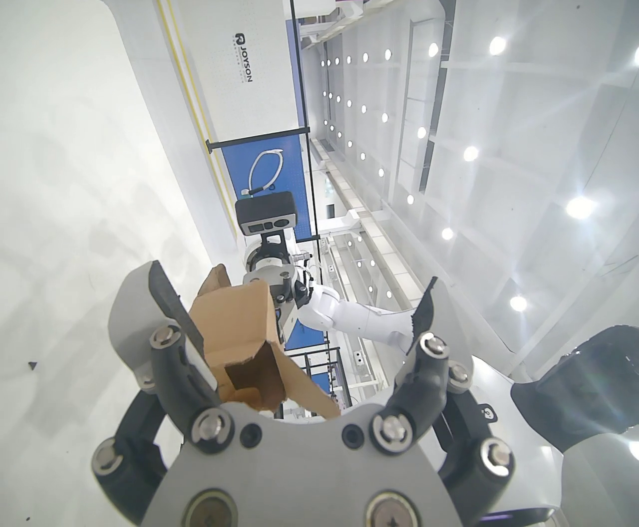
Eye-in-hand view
If I'm looking through this camera, how far away is the carton at pixel <238, 325>? In cm, please. Round it. Format: JSON
=> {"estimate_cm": 20}
which is nearer, the spot at pixel <254, 71> or the spot at pixel <424, 331>
Format: JSON
=> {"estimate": "spot at pixel <424, 331>"}
camera to the spot at pixel <273, 6> longer than camera to the spot at pixel <523, 466>? Format: JSON
=> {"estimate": true}
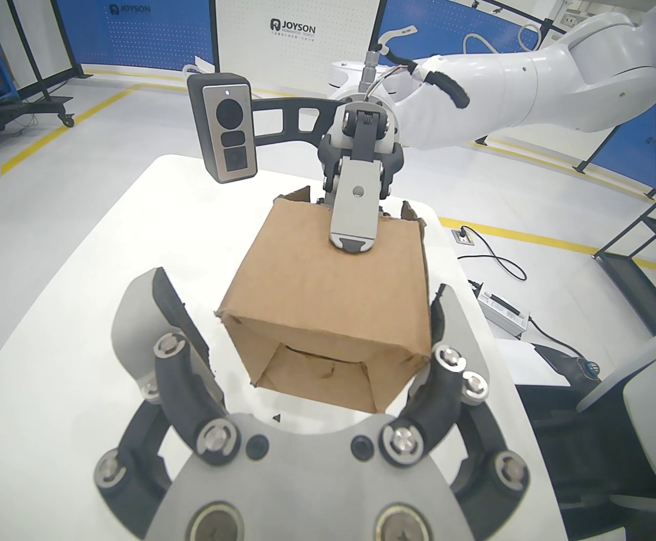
If I'm looking through this camera, how far away is the top panel at pixel <334, 267>? In cm, please. Round it. Format: JSON
=> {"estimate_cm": 10}
which is nearer, the spot at pixel <300, 340> or the spot at pixel <111, 304>
Format: JSON
=> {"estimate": "spot at pixel <300, 340>"}
camera to the spot at pixel <167, 453> longer than camera to the spot at pixel <281, 284>? Format: JSON
=> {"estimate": true}
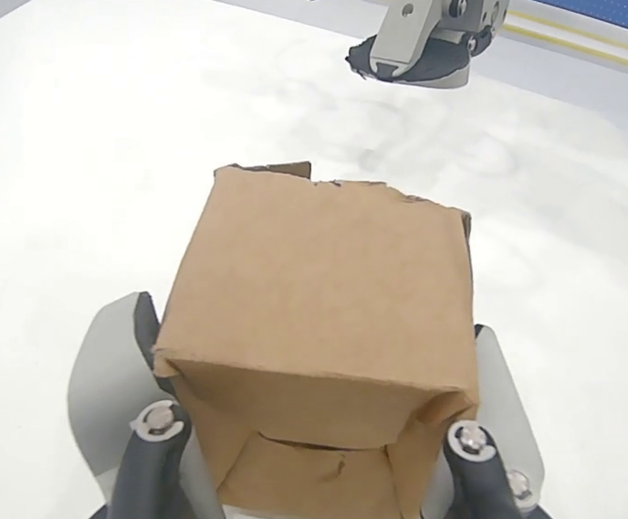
If I'm looking through this camera, how far away is the carton at pixel <320, 334>? In cm, please. Round it. Format: JSON
=> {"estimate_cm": 9}
which is nearer, the spot at pixel <391, 64> or the spot at pixel <370, 118>
Format: JSON
=> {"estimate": "spot at pixel <391, 64>"}
camera to the spot at pixel <36, 416> longer than camera to the spot at pixel <402, 43>? Format: JSON
=> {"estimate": false}
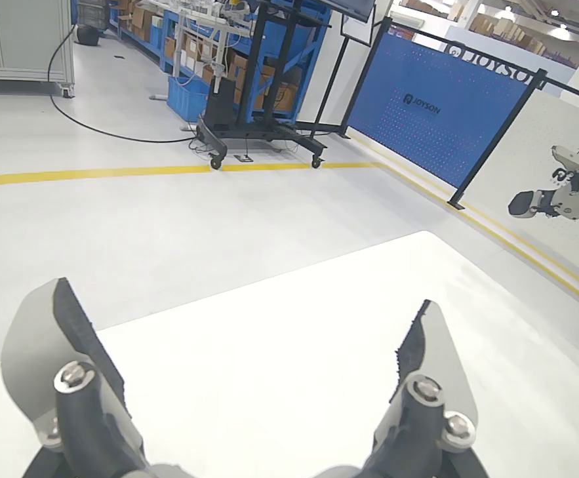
If I'm looking through this camera, how far away is the blue fence panel at pixel <433, 107>? In cm, please. Round it. Format: JSON
=> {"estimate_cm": 325}
which is nearer, the spot at pixel <461, 69> or the spot at pixel <235, 28>
Format: JSON
=> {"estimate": "spot at pixel <235, 28>"}
camera to the spot at pixel <221, 445> longer than camera to the spot at pixel <383, 238>? Format: JSON
=> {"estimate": false}
